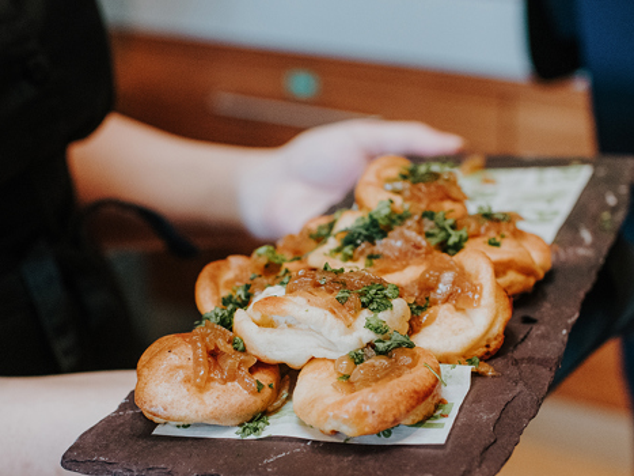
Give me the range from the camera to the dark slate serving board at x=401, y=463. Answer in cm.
approximately 58.8 centimetres
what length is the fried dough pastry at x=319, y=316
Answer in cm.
approximately 8.2 centimetres
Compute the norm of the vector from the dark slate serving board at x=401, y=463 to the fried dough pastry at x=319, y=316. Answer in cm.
approximately 8.5 centimetres
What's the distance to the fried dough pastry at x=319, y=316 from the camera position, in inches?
approximately 24.7 inches
